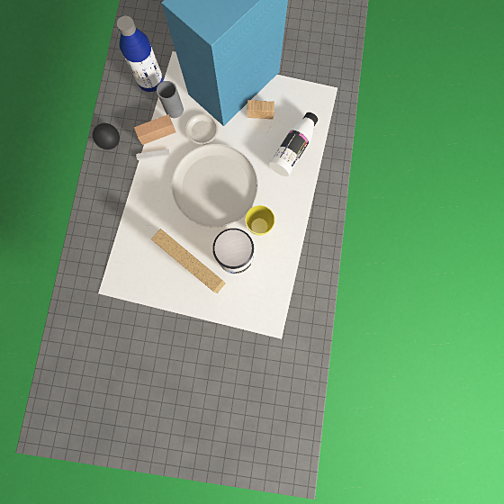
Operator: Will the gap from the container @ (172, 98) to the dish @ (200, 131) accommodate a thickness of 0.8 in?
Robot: Yes.
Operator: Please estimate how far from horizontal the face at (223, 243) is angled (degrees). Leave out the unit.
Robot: 0
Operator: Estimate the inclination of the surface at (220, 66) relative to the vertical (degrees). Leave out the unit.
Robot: 0
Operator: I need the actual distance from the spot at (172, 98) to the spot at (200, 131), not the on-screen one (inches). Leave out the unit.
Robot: 3.5
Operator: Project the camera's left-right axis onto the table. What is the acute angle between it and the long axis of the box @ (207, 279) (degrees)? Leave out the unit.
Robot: 39
